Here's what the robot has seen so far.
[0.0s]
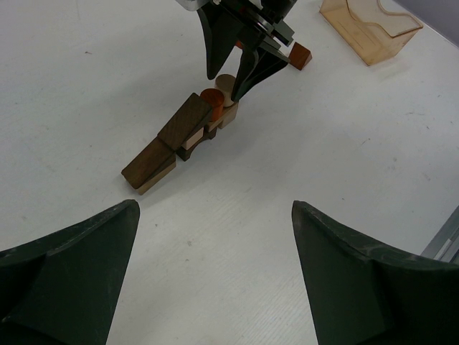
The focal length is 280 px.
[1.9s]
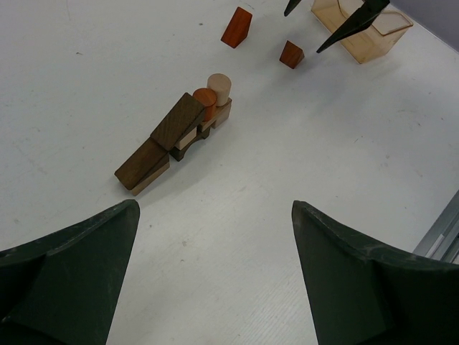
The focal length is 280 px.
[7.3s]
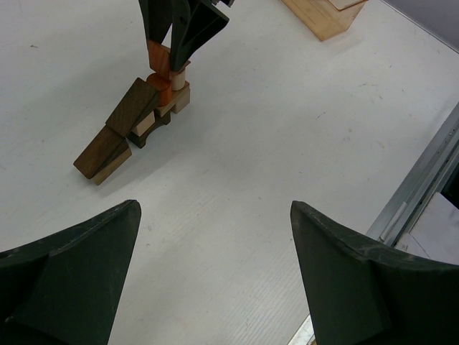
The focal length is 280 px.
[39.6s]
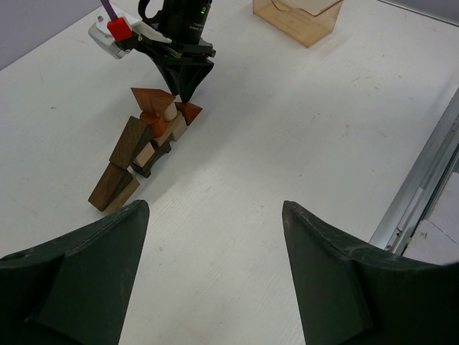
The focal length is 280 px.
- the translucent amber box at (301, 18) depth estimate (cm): 49
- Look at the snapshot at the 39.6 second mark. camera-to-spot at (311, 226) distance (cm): 10
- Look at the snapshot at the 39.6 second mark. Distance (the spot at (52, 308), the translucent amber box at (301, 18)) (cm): 55
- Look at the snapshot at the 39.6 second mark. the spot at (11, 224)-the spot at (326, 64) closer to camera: spot at (11, 224)
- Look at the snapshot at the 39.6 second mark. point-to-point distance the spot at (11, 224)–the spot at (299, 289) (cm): 43
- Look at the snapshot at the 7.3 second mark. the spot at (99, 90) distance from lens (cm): 40
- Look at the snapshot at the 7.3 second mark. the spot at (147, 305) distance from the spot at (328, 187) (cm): 28
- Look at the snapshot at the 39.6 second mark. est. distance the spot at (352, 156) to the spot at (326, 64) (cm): 19
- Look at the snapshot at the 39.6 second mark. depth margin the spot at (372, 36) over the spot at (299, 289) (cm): 41
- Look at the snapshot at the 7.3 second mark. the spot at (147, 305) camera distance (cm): 31
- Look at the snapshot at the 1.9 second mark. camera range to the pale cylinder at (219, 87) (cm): 34
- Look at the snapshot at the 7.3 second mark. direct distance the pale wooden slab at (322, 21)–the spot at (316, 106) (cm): 17
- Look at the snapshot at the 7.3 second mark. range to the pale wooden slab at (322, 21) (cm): 49
